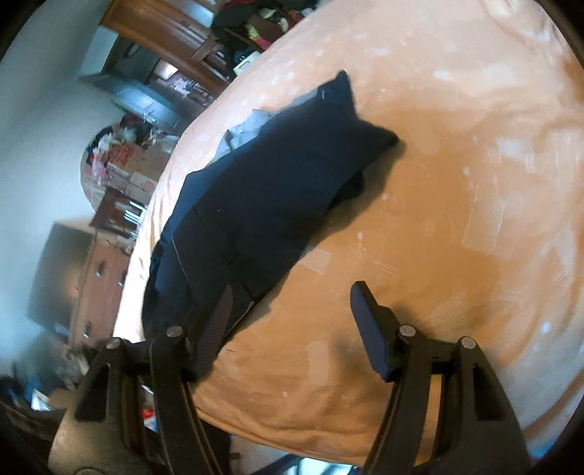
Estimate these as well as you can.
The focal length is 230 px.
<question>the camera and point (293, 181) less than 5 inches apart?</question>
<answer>No.</answer>
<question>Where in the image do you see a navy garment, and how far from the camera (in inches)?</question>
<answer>(277, 197), 9.4 inches</answer>
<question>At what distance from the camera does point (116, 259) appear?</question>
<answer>49.2 inches.</answer>
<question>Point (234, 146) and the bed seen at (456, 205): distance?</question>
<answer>17.8 inches.</answer>
